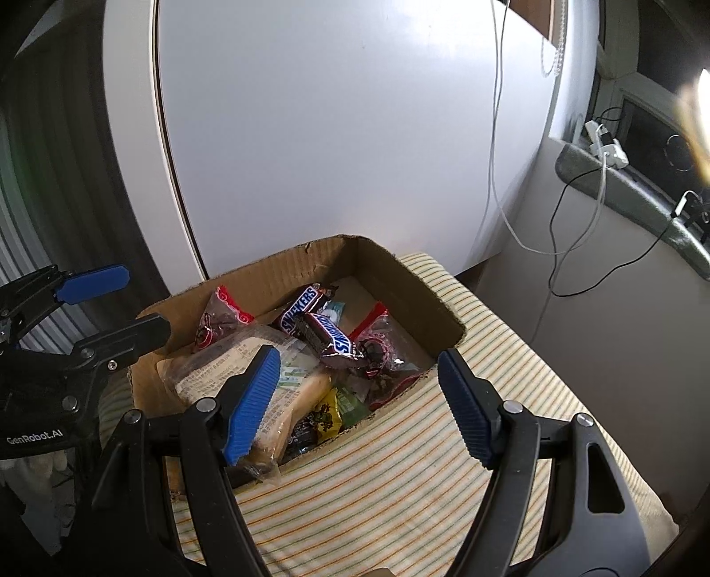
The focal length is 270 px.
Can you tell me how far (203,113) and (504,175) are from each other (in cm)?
46.8

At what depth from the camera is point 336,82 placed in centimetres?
18.7

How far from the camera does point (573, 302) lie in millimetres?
462

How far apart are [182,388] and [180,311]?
0.336 ft

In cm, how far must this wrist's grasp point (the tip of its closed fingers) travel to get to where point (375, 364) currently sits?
8.1

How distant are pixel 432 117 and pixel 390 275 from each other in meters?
0.187

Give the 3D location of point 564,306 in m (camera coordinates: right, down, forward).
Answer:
(0.467, 0.058, 0.483)

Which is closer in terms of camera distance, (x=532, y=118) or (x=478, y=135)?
(x=478, y=135)

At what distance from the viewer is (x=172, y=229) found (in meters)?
0.183

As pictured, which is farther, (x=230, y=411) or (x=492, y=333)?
(x=492, y=333)

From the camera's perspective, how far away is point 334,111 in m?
0.205

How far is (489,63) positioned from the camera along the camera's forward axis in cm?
23.9

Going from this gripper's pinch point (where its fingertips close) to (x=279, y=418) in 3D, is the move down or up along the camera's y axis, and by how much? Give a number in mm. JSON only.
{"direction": "down", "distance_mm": 44}

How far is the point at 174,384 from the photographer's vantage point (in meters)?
0.141

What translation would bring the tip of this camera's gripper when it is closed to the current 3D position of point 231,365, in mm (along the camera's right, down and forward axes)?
(-88, 23, 39)

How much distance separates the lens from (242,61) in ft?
0.448

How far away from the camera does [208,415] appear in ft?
0.217

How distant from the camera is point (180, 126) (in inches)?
5.65

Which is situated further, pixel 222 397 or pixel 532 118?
pixel 532 118

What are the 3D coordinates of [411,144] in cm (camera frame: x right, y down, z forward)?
(6.0, -15.0, 27.3)

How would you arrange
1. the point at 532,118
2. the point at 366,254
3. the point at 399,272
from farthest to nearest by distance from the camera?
the point at 532,118 > the point at 366,254 > the point at 399,272

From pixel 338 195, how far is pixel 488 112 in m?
0.253

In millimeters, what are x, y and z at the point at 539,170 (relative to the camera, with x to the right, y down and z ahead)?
(384, -232, 447)

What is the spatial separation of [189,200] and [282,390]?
0.536ft

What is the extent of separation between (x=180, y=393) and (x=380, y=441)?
0.155m

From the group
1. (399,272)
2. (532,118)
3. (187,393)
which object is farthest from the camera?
(532,118)

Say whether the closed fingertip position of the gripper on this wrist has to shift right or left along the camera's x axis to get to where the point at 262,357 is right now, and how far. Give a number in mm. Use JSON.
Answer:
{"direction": "left", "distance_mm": 40}
